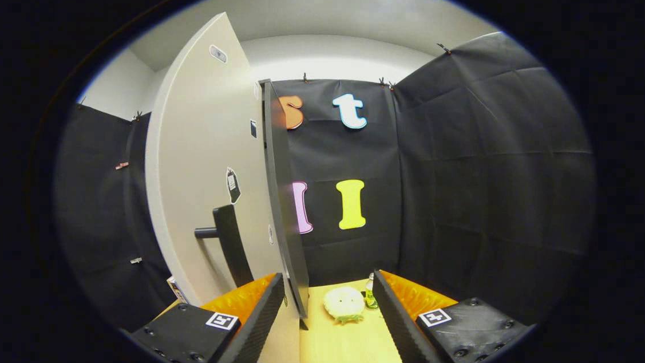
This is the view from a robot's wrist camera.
Distance from the point at (406, 220) to the point at (281, 74)?
A: 70.5 centimetres B: 132.8 centimetres
B
How far from the point at (469, 262) is the point at (352, 63)?
A: 610.9 centimetres B: 155.4 centimetres C: 387.1 centimetres D: 245.2 centimetres
B
What's the camera's distance to the point at (406, 220)?
A: 210.4 centimetres B: 106.0 centimetres C: 53.3 centimetres D: 26.9 centimetres
B
